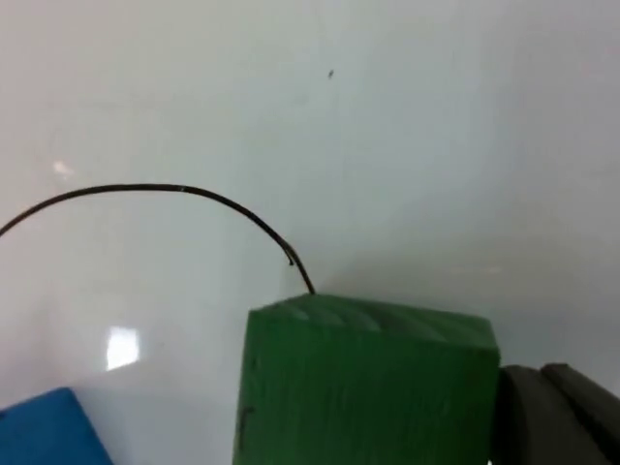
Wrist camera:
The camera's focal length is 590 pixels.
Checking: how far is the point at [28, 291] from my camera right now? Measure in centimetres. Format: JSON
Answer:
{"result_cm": 19.0}
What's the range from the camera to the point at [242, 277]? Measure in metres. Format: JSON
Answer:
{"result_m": 0.172}
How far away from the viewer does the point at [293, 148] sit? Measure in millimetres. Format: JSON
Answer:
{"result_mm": 168}
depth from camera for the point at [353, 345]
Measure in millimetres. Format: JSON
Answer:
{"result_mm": 112}
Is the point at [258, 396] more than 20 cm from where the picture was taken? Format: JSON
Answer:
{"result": false}
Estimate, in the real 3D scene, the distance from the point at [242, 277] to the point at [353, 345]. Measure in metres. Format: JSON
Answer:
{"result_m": 0.066}
